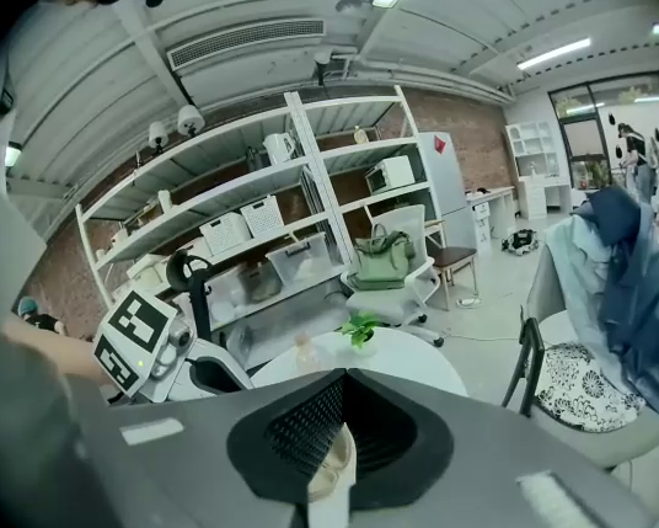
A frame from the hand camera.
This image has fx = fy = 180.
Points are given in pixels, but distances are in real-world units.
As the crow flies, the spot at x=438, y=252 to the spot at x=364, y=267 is 2.4 ft.
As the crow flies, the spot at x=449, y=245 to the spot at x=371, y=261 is 3.5 ft.
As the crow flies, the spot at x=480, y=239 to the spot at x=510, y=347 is 5.2 ft.
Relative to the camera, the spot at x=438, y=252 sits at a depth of 4.6 ft.
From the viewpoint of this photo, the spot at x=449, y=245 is 5.5 ft away.
